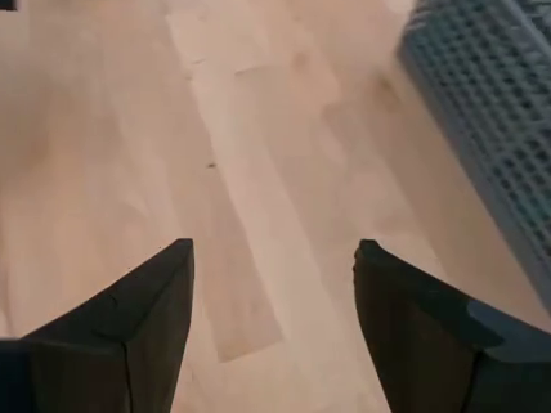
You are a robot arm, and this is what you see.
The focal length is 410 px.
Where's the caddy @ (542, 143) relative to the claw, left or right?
Right.

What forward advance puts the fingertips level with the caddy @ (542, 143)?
About 174 mm.

